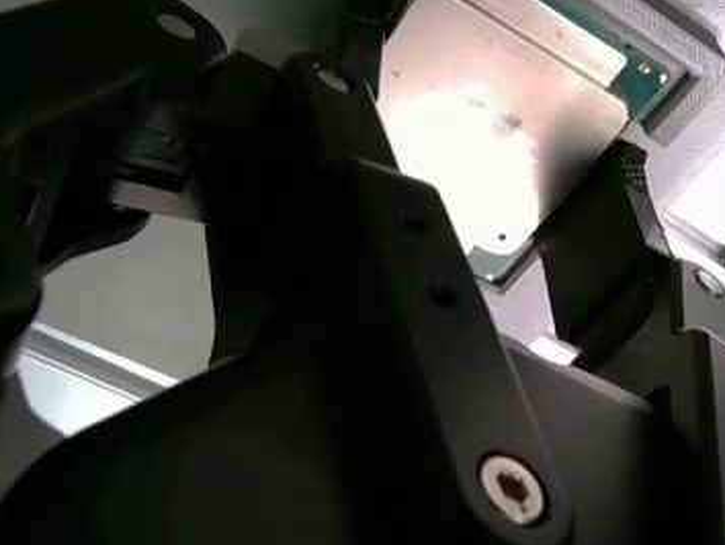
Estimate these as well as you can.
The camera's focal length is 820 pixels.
Pixel [484, 472] closer than 0.11 meters to the lens?
1. No
2. Yes
Answer: 2. Yes
Range to pixel [482, 212]?
1. 0.158 meters
2. 0.103 meters
Answer: 1. 0.158 meters
i need the depth for pixel [513, 146]
1. 0.149 meters
2. 0.210 meters
Answer: 1. 0.149 meters
Figure out whether pixel [402, 39] or pixel [181, 439] is nearer the camera.
1. pixel [181, 439]
2. pixel [402, 39]
Answer: 1. pixel [181, 439]
